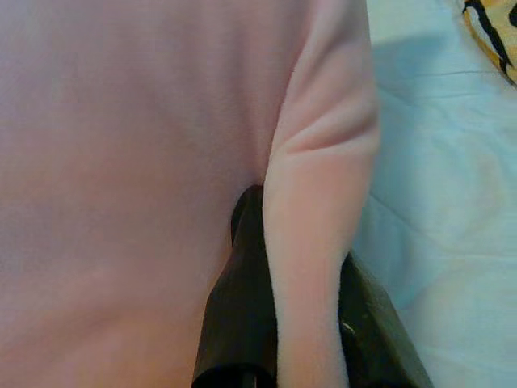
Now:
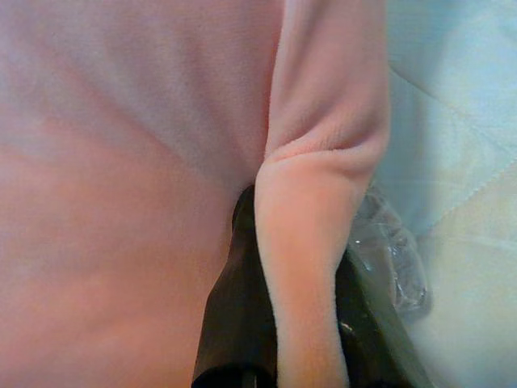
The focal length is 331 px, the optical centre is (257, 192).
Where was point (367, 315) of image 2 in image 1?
on the gripper
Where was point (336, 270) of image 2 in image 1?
on the gripper
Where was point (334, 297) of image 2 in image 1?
on the gripper
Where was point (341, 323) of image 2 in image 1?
on the gripper
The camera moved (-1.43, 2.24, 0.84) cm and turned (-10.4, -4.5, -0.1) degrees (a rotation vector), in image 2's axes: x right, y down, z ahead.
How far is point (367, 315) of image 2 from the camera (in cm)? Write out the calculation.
Match in image 1: it moves with the camera, so can't triangulate
Depth by eye: about 5.6 cm
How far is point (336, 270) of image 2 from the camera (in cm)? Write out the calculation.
Match in image 1: it moves with the camera, so can't triangulate
Depth by eye: about 6.2 cm
